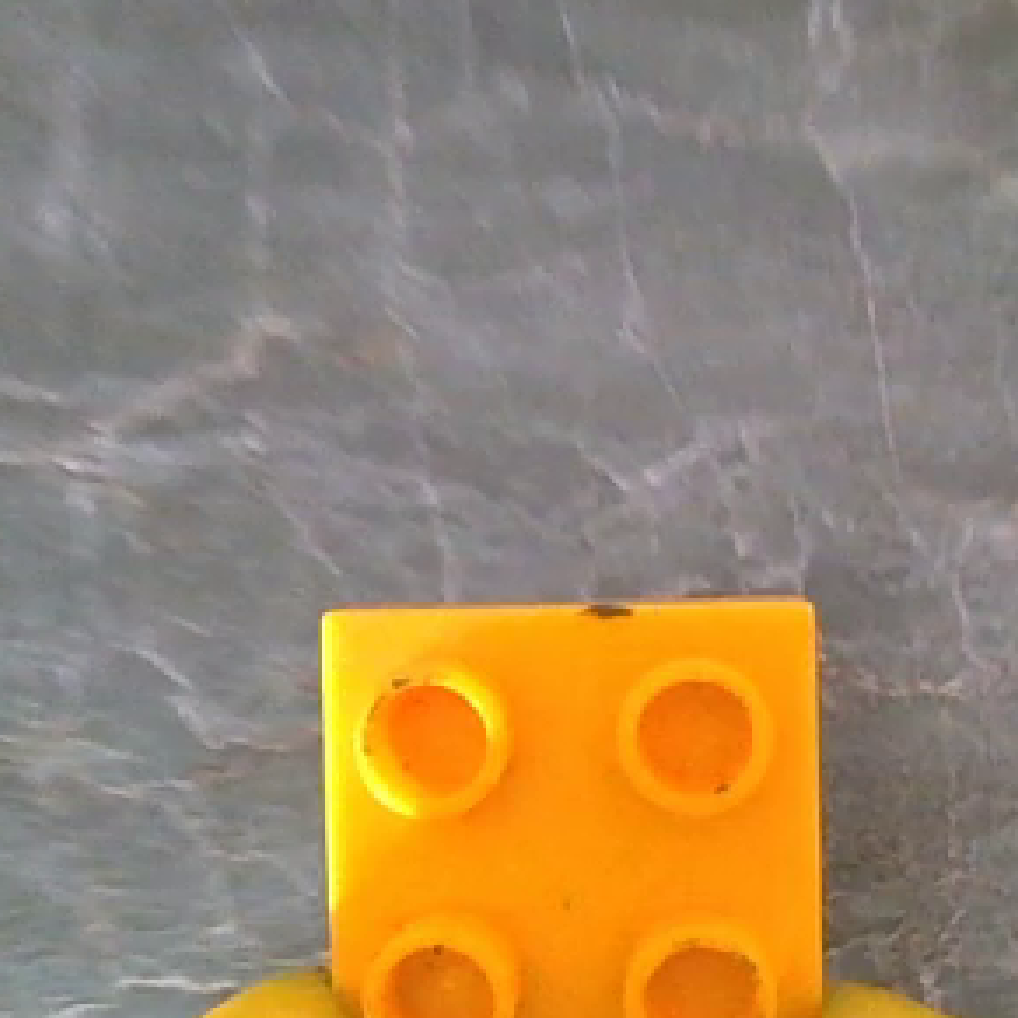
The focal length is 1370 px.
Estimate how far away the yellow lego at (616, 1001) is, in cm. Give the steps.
Physical span: about 2.9 cm
Endpoints: (351, 1007), (819, 998)
Span in the image = sqrt((819 - 351)^2 + (1007 - 998)^2) = 468 px
Depth = focal length * physical span / span in the image = 1370 * 2.9 / 468 = 8.5 cm
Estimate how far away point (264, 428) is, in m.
0.136
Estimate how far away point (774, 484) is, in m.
0.130
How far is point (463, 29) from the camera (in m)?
0.137
